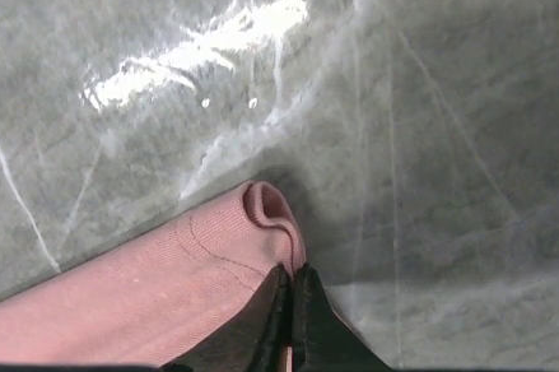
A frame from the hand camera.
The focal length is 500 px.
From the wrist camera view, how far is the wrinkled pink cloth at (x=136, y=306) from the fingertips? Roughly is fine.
Approximately 6 centimetres.
